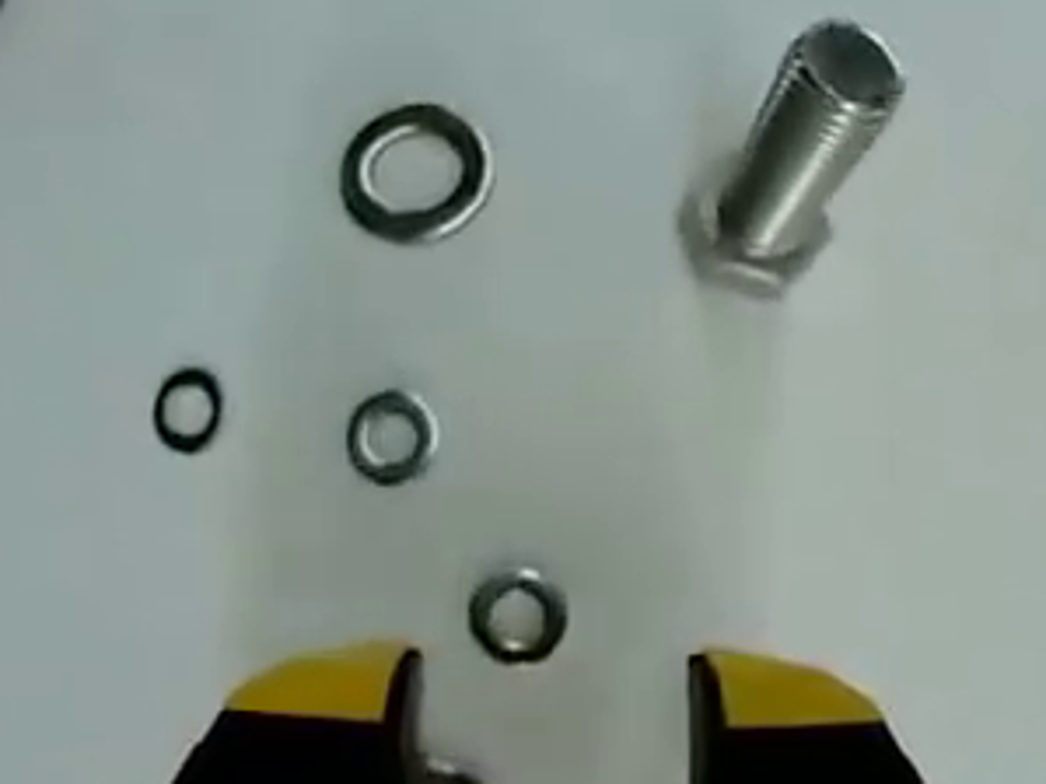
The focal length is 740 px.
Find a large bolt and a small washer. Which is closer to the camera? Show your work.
Large bolt: at (757, 229), depth ≈ 13.8 cm
Small washer: at (421, 117), depth ≈ 16.8 cm
Compare the depths: 13.8 < 16.8
Closer to the camera: large bolt
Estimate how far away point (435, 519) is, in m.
0.143
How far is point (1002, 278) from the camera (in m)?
0.156
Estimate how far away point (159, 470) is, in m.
0.146
